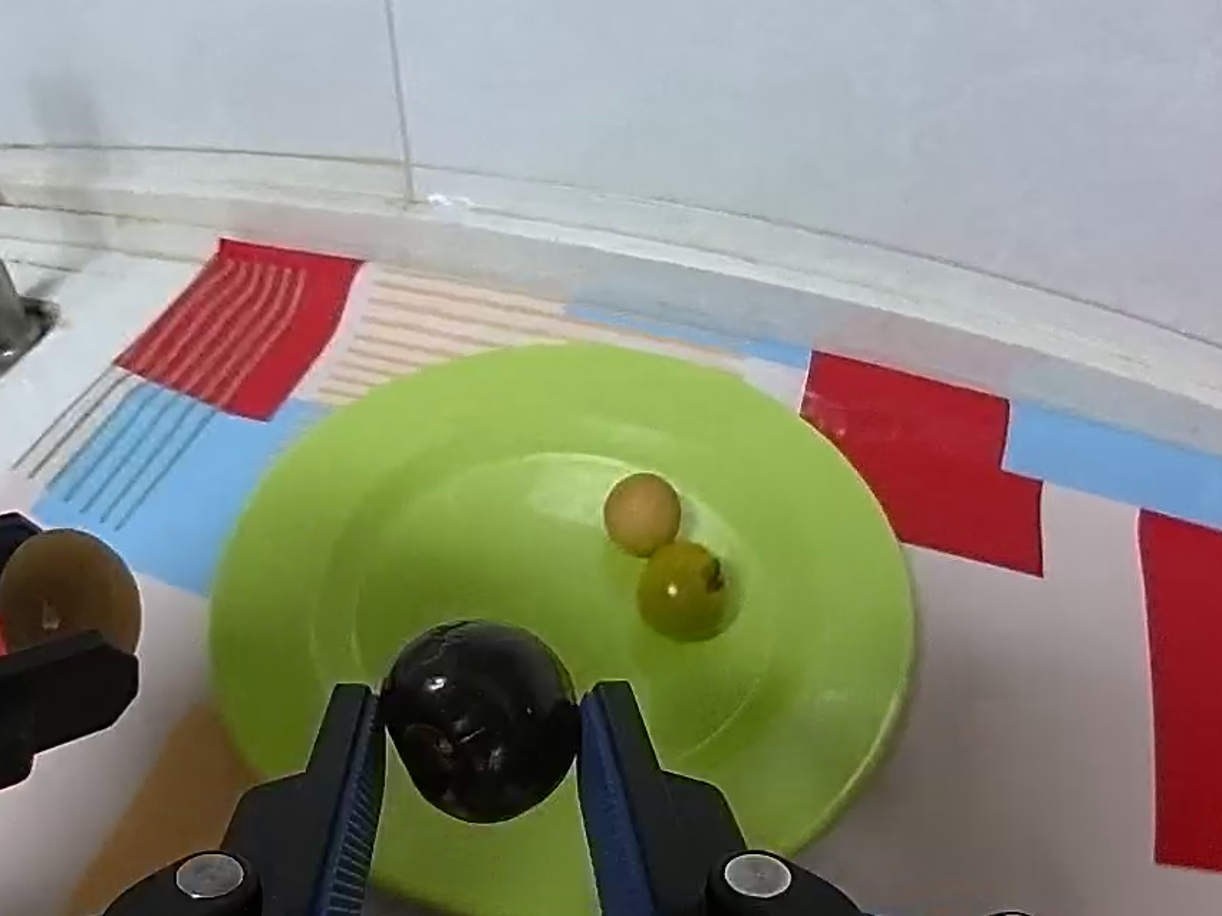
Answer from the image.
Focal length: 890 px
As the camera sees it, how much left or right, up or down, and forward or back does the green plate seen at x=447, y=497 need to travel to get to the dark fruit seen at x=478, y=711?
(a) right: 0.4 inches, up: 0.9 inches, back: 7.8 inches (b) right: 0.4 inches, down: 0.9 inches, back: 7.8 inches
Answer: b
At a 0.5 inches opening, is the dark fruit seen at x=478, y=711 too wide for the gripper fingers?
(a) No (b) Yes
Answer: b
